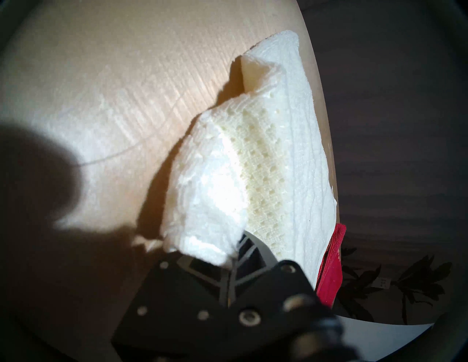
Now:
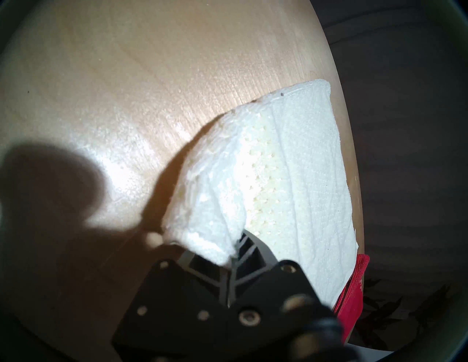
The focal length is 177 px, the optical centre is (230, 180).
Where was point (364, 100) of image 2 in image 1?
[337, 67]
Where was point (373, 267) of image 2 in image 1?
[348, 236]
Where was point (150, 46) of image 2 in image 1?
out of view
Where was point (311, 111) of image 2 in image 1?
[274, 48]
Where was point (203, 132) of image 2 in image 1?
moved
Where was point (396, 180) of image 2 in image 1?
[369, 150]
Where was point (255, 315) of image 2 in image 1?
on the gripper
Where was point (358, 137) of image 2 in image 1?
[331, 107]
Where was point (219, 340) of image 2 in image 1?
on the gripper
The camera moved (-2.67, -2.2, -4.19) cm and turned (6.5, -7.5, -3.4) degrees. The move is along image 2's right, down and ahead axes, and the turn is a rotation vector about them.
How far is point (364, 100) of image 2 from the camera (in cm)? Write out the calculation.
In image 1: (337, 67)
Lens distortion: too large to triangulate
Estimated depth ≈ 74.6 cm
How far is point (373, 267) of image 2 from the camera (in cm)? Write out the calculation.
In image 1: (348, 236)
Lens distortion: too large to triangulate
Estimated depth ≈ 111.6 cm
